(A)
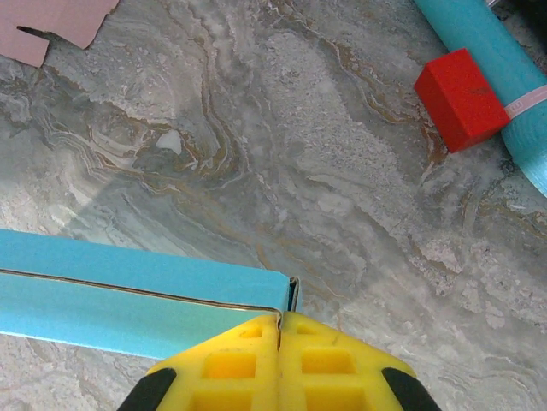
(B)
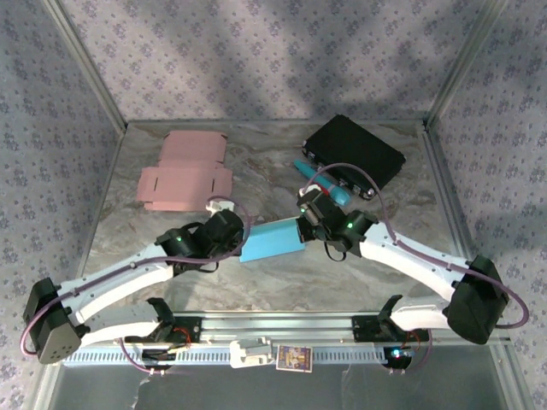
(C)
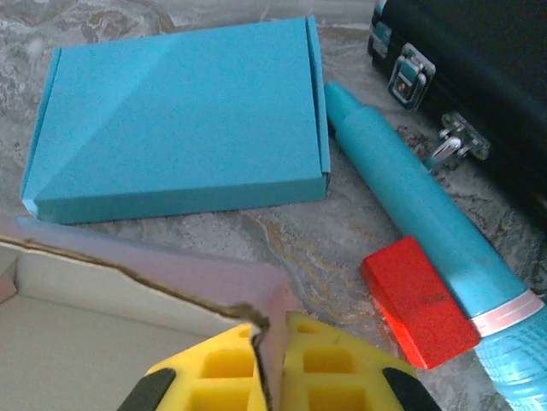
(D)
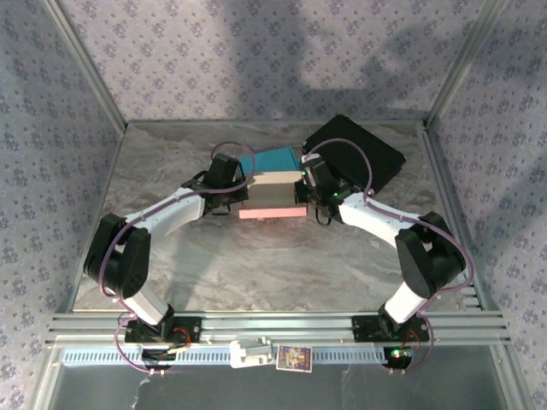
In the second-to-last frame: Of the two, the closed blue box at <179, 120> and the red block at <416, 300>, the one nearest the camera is the red block.
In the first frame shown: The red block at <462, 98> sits 8 inches from the camera.
